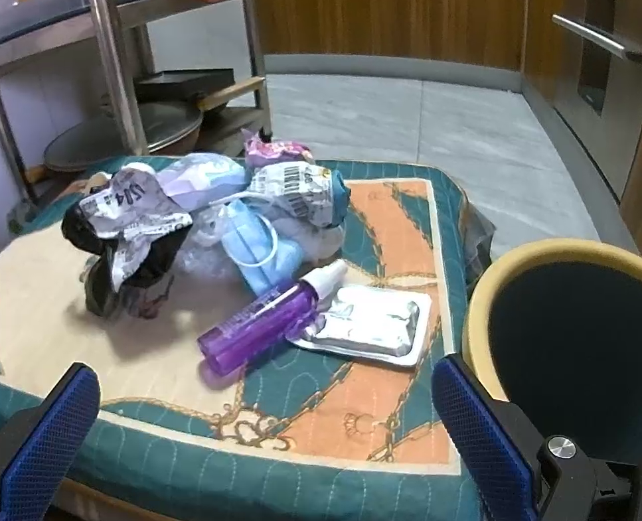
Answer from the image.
From where this photo was taken, how far away is the spot at column 187, row 391?
Answer:
Its depth is about 10.2 inches.
Relative to the camera, is the spot at column 127, row 504 farther off than the spot at column 214, row 276? Answer yes or no.
Answer:
no
Please tell me the depth of the spot at column 404, row 23 as seen from the camera.
Answer:
It's about 57.1 inches away.
Which is nearer to the camera, would you say: the spot at column 567, row 344 or the spot at column 13, row 439?
Answer:
the spot at column 13, row 439
What distance separates the spot at column 425, row 126 from the camera?
Answer:
46.9 inches.
Between the spot at column 404, row 23 and the spot at column 567, row 344, what's the distance?
Answer:
About 59.6 inches, straight-line.
Taking depth into account, what's the distance between the spot at column 187, row 391 and the spot at column 13, row 439?
Answer:
approx 8.0 inches
From the spot at column 214, row 276, how far is the spot at column 127, row 504?
Answer:
It's about 7.4 inches.
